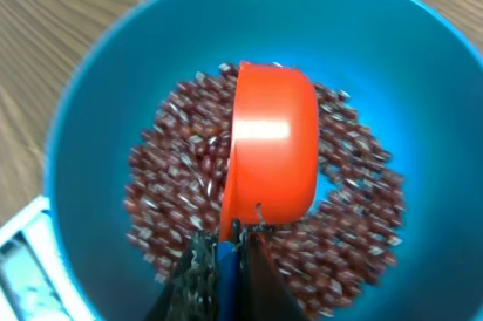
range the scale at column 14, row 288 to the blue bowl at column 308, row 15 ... 0.207 meters
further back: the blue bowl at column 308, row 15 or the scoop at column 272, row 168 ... the blue bowl
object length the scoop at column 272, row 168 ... 0.057 meters
